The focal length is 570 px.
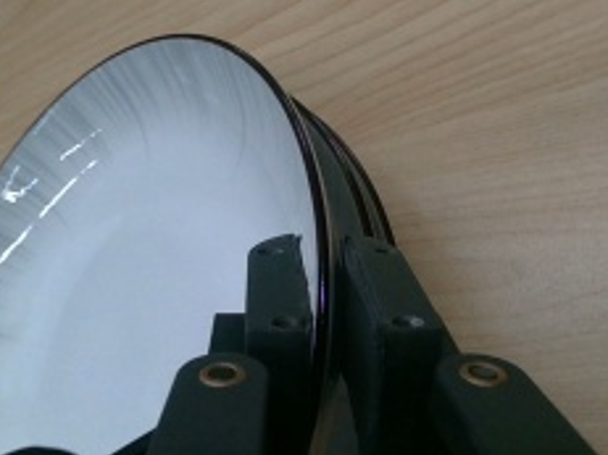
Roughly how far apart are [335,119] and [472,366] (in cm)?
13.2

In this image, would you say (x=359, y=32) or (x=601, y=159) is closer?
(x=601, y=159)

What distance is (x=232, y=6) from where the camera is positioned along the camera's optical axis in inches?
9.59

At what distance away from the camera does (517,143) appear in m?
0.155

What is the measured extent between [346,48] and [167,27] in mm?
106

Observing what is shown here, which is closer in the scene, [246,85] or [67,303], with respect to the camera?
[246,85]

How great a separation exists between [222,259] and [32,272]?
0.282 ft

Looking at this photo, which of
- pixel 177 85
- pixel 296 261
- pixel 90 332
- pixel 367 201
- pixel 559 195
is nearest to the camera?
pixel 296 261

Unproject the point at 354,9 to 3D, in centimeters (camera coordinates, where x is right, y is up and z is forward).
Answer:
(1.7, 7.7, 20.5)

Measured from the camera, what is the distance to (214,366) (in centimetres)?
6.7

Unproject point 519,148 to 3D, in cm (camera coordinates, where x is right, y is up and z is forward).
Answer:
(5.6, 2.1, 15.4)

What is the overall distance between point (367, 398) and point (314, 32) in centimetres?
16.6

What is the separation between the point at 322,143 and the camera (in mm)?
119

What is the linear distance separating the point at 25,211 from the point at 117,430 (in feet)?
0.287

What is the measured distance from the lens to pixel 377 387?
0.240ft

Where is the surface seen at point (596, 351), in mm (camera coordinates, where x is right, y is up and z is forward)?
(64, -27, 127)

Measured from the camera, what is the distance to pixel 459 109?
168 mm

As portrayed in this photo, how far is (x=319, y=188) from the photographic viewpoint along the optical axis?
0.101m

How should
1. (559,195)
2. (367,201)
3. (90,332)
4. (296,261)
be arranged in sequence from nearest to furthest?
(296,261), (367,201), (559,195), (90,332)

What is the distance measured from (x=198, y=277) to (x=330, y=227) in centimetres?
8.7

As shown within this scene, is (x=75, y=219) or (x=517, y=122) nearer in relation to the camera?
(x=517, y=122)

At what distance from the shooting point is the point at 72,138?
195mm

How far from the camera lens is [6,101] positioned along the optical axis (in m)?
0.331
